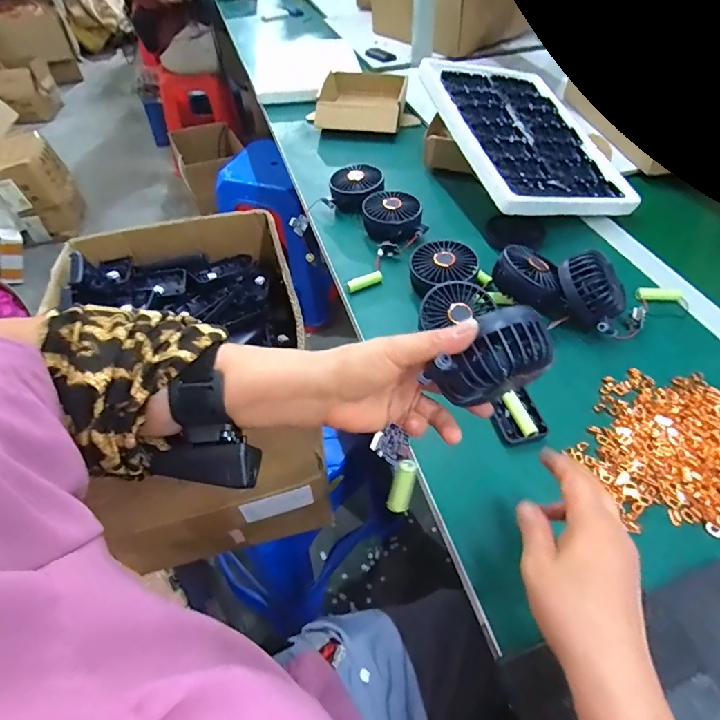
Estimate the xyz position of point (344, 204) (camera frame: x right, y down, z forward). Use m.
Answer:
(-0.025, -0.248, 0.692)

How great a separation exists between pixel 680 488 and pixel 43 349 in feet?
1.69

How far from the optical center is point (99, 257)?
0.56 meters

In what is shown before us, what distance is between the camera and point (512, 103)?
0.71 meters

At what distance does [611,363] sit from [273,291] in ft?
1.38

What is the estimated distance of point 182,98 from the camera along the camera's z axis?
2018 mm

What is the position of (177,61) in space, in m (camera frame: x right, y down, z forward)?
(-0.781, -1.282, 1.869)

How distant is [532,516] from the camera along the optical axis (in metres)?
0.30

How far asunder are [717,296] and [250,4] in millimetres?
1699

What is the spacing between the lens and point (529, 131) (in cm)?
68.1

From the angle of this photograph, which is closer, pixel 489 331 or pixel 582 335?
pixel 489 331

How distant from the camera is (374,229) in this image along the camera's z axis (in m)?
0.64

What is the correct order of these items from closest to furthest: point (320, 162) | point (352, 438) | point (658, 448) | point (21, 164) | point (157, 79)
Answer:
point (658, 448) → point (352, 438) → point (320, 162) → point (21, 164) → point (157, 79)

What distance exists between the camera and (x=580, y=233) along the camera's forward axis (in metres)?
0.62

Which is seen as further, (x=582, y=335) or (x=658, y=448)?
(x=582, y=335)

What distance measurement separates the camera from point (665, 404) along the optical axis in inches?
17.75

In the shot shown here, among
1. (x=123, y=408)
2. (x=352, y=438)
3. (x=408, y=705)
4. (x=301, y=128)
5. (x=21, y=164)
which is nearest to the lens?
(x=123, y=408)

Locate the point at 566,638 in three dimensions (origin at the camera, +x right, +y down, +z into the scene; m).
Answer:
(0.108, 0.146, 0.228)

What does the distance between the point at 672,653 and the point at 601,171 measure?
629mm

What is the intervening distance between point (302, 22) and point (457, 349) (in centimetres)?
160.1

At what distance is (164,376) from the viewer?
28.2 centimetres

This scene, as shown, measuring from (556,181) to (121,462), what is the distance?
0.64 meters

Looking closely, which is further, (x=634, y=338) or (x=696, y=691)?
(x=634, y=338)
